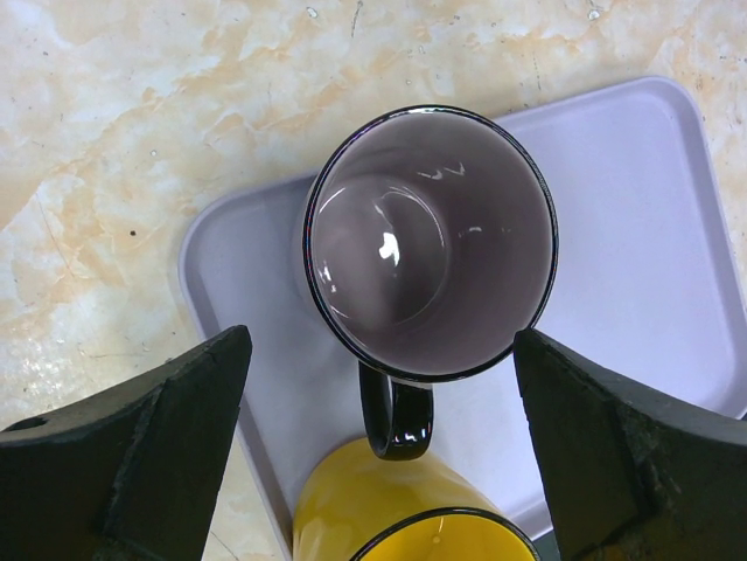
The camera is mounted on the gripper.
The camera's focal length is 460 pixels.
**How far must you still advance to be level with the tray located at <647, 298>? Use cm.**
9.0 centimeters

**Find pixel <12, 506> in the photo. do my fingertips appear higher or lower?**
higher

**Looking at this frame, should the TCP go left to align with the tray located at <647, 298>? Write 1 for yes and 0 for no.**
0

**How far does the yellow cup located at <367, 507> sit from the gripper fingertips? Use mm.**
64 millimeters

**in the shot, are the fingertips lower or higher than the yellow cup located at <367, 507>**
higher

